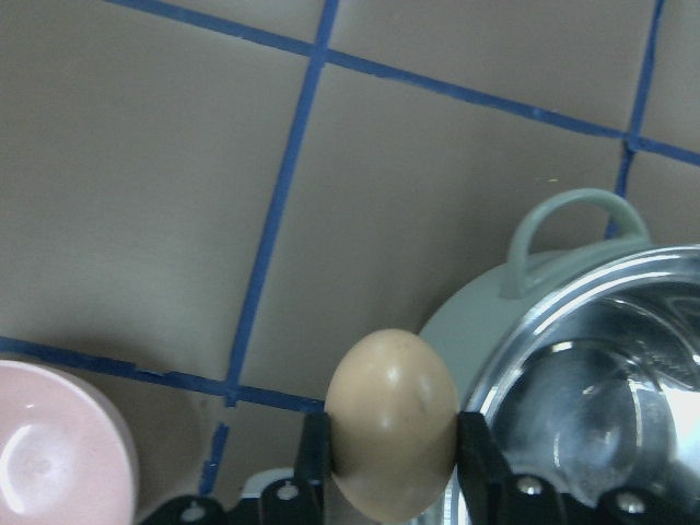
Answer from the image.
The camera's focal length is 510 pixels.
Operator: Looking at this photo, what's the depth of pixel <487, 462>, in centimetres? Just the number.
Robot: 12.7
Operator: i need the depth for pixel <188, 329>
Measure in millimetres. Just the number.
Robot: 340
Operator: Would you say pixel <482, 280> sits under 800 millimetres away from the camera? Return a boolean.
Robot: true
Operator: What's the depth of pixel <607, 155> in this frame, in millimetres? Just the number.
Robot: 397
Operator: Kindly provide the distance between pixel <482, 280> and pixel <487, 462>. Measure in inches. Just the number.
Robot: 8.5
